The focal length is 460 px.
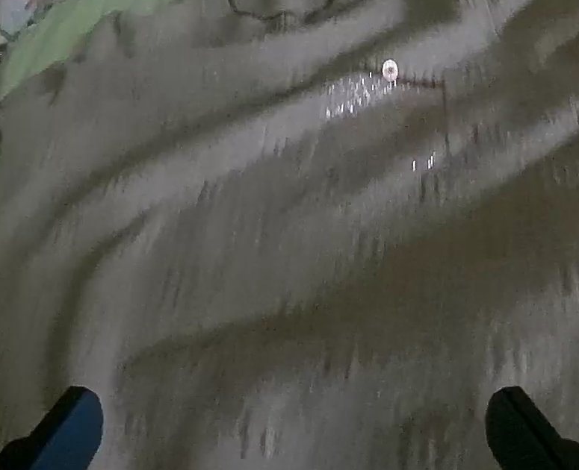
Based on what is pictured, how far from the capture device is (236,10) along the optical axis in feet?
1.34

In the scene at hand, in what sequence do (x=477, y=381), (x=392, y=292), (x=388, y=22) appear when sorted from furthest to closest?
(x=388, y=22) > (x=392, y=292) > (x=477, y=381)

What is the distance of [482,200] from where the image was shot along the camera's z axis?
0.748ft

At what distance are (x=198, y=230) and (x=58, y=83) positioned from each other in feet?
0.88

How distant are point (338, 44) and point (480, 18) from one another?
12.2 centimetres

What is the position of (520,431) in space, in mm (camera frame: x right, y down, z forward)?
(50, 42, 84)

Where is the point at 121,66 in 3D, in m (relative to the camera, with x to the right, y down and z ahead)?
(-0.158, -0.161, 0.394)

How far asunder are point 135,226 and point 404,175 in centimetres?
16.1

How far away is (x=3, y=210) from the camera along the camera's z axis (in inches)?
12.07

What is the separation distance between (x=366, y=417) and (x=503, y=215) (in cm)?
12.4

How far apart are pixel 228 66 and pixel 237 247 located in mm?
184

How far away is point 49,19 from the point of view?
19.59 inches

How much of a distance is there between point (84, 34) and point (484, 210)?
0.46 metres

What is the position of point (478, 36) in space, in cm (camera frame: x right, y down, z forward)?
(14.7, -15.7, 31.6)

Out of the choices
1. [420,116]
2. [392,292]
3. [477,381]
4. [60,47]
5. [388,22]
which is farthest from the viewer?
[60,47]

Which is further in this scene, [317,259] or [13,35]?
[13,35]

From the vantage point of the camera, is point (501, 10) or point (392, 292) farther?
point (501, 10)

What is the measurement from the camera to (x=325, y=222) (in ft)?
0.80

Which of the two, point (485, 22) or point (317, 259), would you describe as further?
point (485, 22)

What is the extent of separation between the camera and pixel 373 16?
362 millimetres

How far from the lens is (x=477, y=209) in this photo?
0.739ft

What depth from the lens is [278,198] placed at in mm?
266

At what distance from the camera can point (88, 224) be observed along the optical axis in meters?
0.28
